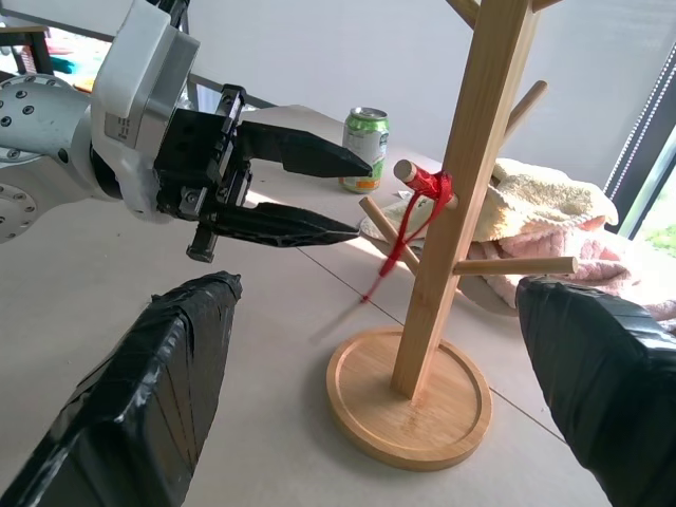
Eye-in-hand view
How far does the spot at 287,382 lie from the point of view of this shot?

33.5 centimeters

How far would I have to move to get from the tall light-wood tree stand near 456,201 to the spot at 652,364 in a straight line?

16.4 centimeters

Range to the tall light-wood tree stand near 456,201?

21.7 centimeters

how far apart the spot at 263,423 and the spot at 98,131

22.3 centimeters

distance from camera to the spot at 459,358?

35.7 centimeters

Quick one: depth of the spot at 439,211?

22.1 centimeters

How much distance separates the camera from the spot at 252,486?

26.5 centimeters

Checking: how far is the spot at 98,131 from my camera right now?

17.1 centimeters

